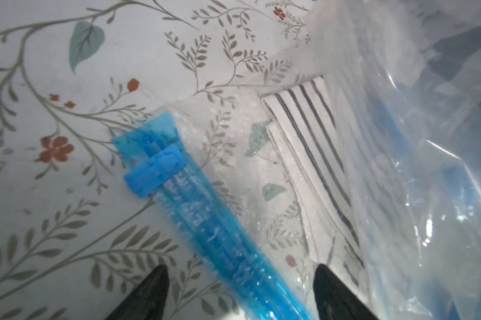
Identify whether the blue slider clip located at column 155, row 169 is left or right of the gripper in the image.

Should be left.

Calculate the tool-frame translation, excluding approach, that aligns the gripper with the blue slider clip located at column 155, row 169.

Move the gripper 1.8 inches left and 1.6 inches up.

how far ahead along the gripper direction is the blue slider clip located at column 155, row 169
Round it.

Roughly 1 inch ahead of the tips.

